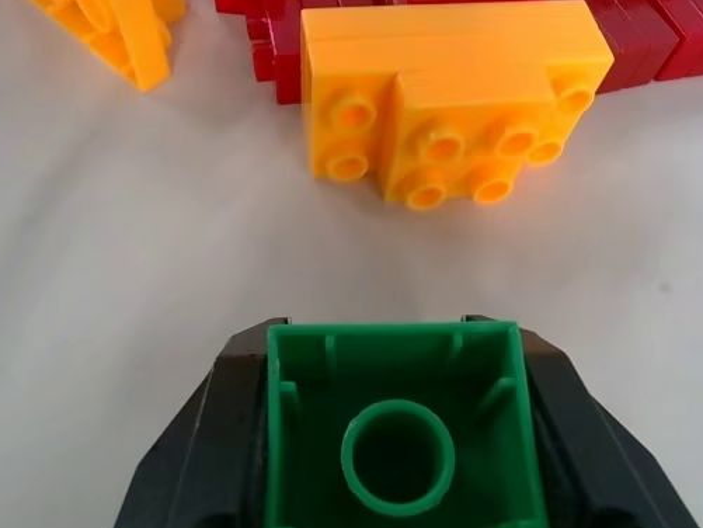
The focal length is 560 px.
Report the depth value at the green block located at (402, 466). (in centimeters)
=> It's 7.4 centimeters away.
Please determine whether the spot at pixel (87, 87) is closer to the camera than the spot at pixel (446, 364). Answer yes or no.
=> No.
How far is the spot at pixel (279, 490) away from the green block located at (402, 466), in centimeters?
=> 1.8 centimeters or so.
